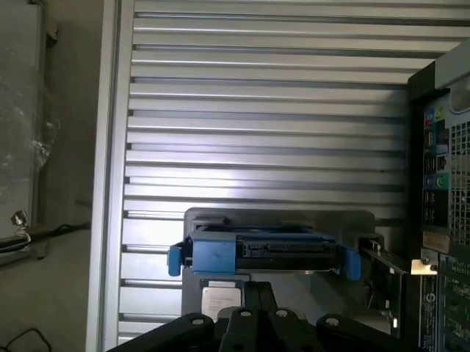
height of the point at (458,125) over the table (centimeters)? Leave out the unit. 6.6
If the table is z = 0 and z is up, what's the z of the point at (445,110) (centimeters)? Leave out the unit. 5.0
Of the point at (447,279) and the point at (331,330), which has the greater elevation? point at (331,330)
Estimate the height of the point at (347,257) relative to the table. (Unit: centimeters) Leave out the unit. 15.7
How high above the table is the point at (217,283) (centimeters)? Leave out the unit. 2.2
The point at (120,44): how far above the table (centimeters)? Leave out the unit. 0.0
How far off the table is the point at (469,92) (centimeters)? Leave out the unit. 7.8
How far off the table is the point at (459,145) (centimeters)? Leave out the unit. 6.8
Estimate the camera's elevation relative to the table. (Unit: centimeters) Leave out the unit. 33.3
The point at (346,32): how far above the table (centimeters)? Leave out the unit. 0.0
